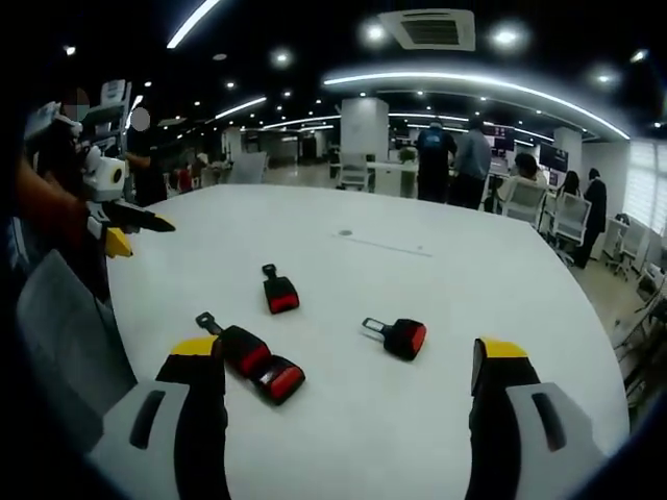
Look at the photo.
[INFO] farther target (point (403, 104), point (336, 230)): point (403, 104)
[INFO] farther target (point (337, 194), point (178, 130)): point (178, 130)
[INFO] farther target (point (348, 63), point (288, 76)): point (288, 76)
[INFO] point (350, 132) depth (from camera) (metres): 3.87
